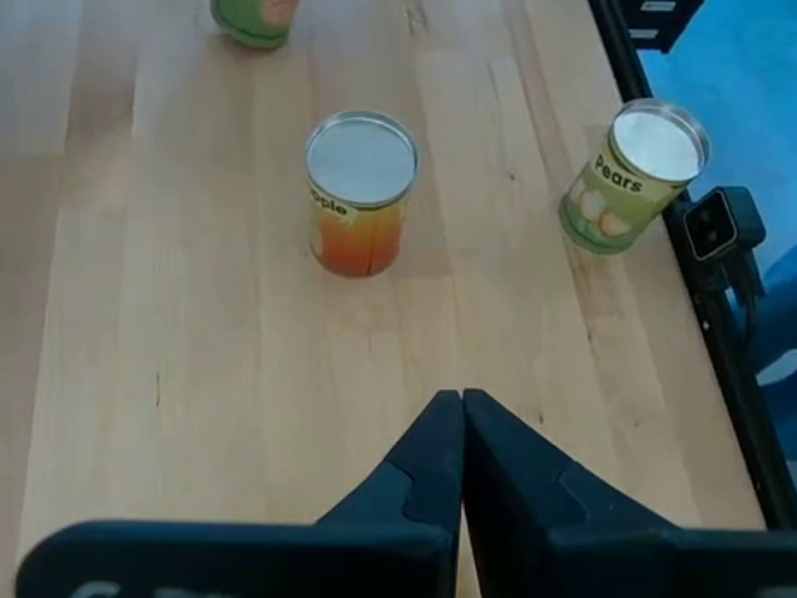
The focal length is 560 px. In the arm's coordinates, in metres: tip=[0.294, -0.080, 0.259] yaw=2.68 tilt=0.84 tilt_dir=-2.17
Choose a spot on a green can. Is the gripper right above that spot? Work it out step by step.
Green can: at (649, 161)
Spot straight below the gripper: (357, 544)
Offset right in the picture ~ 0.172 m
Offset up in the picture ~ 0.221 m
Picture right, in the arm's axes = (cos(yaw), sin(yaw)) = (cos(2.68), sin(2.68)) = (-0.895, 0.445)
Picture up, in the arm's axes = (-sin(yaw), cos(yaw)) = (-0.445, -0.895)
Move = offset right * picture right + offset up * picture up = 0.172 * (-0.895, 0.445) + 0.221 * (-0.445, -0.895) = (-0.252, -0.121) m
Target = tip + move = (0.294, -0.080) + (-0.252, -0.121) = (0.042, -0.201) m
Distance to move = sqrt((-0.252)**2 + (-0.121)**2) = 0.280 m
Lined up (within 0.02 m)? 0.280 >= 0.02, so no
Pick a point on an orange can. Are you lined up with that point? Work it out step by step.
Orange can: at (358, 152)
Spot straight below the gripper: (357, 544)
Offset right in the picture ~ -0.015 m
Offset up in the picture ~ 0.208 m
Picture right, in the arm's axes = (cos(yaw), sin(yaw)) = (cos(2.68), sin(2.68)) = (-0.895, 0.445)
Picture up, in the arm's axes = (-sin(yaw), cos(yaw)) = (-0.445, -0.895)
Move = offset right * picture right + offset up * picture up = -0.015 * (-0.895, 0.445) + 0.208 * (-0.445, -0.895) = (-0.079, -0.193) m
Target = tip + move = (0.294, -0.080) + (-0.079, -0.193) = (0.215, -0.273) m
Distance to move = sqrt((-0.079)**2 + (-0.193)**2) = 0.209 m
Lined up (within 0.02 m)? 0.209 >= 0.02, so no
